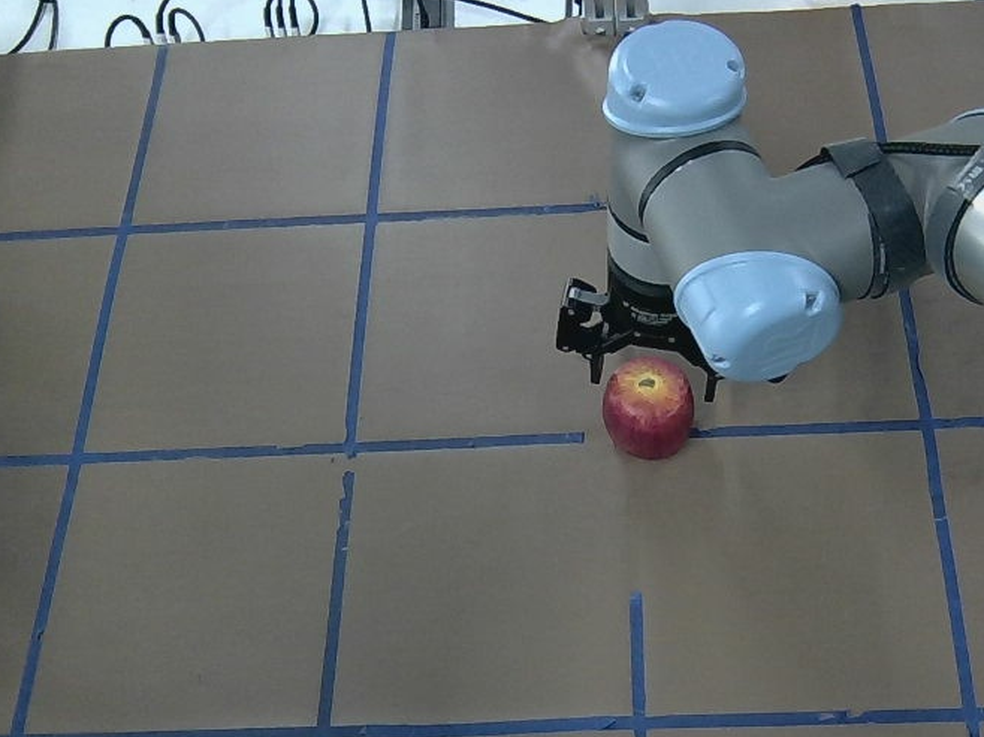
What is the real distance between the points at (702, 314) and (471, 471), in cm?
39.1
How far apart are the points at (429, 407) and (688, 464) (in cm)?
23.0
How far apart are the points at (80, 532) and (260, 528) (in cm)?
15.3
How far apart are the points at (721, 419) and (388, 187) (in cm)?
40.0
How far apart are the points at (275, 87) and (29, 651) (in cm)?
59.9
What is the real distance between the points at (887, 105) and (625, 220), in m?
0.502
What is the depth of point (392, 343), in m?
0.938
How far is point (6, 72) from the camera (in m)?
1.109
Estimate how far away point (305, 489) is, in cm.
88.0
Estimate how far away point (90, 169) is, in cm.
104.0
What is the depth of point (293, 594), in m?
0.840
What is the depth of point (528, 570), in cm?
84.0
